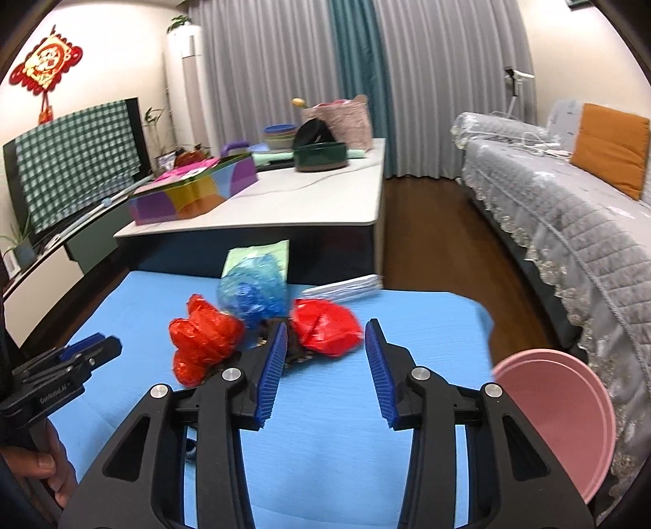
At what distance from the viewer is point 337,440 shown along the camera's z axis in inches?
6.99

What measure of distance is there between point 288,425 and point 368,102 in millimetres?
2113

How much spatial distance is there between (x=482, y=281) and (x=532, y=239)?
0.259 m

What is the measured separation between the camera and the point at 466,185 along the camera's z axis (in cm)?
130.0

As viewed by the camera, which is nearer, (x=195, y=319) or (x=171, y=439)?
(x=171, y=439)

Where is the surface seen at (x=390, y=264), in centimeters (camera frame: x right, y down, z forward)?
(25.1, -1.1, 93.8)

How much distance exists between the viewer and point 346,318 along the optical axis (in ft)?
0.888

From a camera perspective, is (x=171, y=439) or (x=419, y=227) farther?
(x=419, y=227)

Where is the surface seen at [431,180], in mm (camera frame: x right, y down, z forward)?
(882, -717, 1853)

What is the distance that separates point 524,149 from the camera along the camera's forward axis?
935 mm

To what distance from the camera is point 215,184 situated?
42.2cm

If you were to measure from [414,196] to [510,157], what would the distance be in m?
0.847

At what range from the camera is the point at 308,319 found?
0.257 m

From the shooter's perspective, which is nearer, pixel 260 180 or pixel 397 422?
pixel 397 422

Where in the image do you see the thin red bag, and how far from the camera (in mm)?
(326, 330), 252 mm

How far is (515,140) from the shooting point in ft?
3.516

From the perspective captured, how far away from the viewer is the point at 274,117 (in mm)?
1884

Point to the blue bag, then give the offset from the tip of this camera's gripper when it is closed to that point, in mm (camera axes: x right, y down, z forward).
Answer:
(252, 293), offset (-78, -9, 129)
